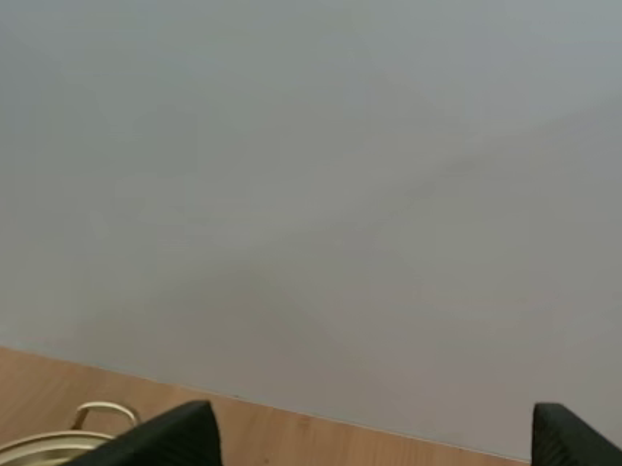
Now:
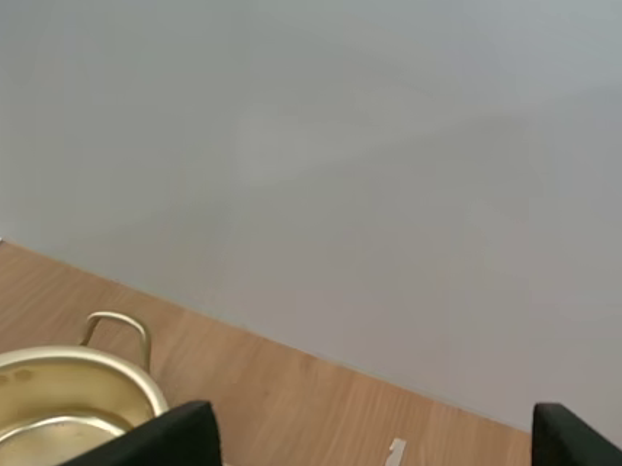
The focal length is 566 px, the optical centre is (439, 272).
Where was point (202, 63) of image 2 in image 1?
[163, 148]
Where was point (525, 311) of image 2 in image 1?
[509, 344]
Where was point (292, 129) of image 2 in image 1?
[258, 199]
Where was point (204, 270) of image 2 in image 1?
[189, 346]
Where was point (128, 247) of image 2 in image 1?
[112, 333]
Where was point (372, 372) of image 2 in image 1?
[370, 425]
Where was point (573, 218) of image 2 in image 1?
[540, 248]
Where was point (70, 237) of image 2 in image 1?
[54, 331]
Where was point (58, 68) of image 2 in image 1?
[25, 171]
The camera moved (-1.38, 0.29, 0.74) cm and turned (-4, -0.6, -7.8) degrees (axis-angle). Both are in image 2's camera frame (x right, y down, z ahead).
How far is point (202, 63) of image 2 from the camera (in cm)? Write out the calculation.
Same point in image 1: (163, 148)
Lens distortion: small
With the camera's turn undone = (163, 148) rotated by (4, 0.6, 7.8) degrees = (187, 70)
Parallax in x = 187 - 202 = -15 px
Pixels from centre = 187 - 439 = -252 px
Depth = (focal length * move right - pixels from centre * move ahead) / parallax = (566 * (-1.38) - (-252) * 0.74) / (-15) = (-781.08 - (-186.48)) / (-15) = -594.6 / (-15) = 39.6 cm
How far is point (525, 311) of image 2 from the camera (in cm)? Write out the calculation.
Same point in image 1: (509, 344)
Lens distortion: small
With the camera's turn undone = (509, 344) rotated by (4, 0.6, 7.8) degrees = (507, 313)
Parallax in x = 507 - 525 = -18 px
Pixels from centre = 507 - 439 = 68 px
Depth = (focal length * move right - pixels from centre * move ahead) / parallax = (566 * (-1.38) - 68 * 0.74) / (-18) = (-781.08 - 50.32) / (-18) = -831.4 / (-18) = 46.2 cm
